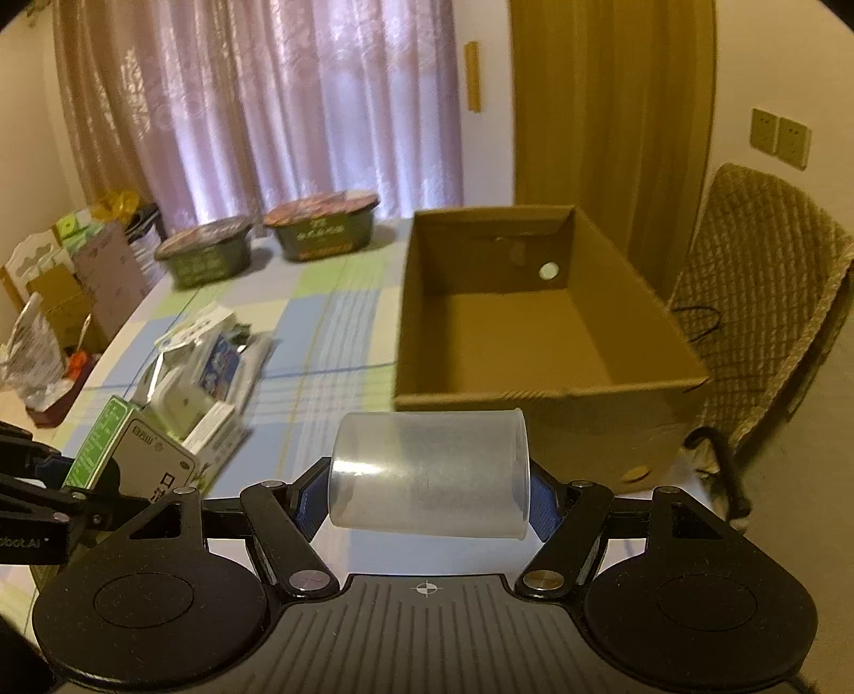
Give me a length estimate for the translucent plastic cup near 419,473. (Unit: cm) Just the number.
6.4

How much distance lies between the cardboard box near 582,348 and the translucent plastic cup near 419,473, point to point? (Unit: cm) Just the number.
38.9

